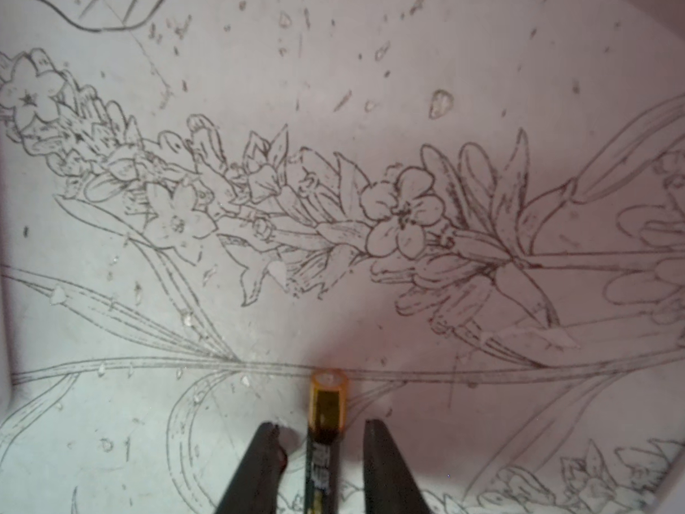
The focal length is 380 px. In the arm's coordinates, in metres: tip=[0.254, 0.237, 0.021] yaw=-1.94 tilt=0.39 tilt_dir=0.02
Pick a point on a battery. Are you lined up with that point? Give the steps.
Battery: at (323, 460)
Spot straight below the gripper: (324, 431)
Gap right in the image ≈ 0.000 m
Gap up in the image ≈ -0.008 m
Image right, in the arm's axes = (cos(yaw), sin(yaw)) = (cos(-1.94), sin(-1.94)) = (-0.361, -0.933)
Image up, in the arm's axes = (-sin(yaw), cos(yaw)) = (0.933, -0.361)
Move = gap right × image right + gap up × image up = 0.000 × (-0.361, -0.933) + (-0.008) × (0.933, -0.361) = (-0.007, 0.003) m
New position = tip + move = (0.254, 0.237) + (-0.007, 0.003) = (0.247, 0.240) m
Distance to move = √((-0.007)² + 0.003²) = 0.008 m
Lined up (within 0.02 m)? 0.008 < 0.02, so yes
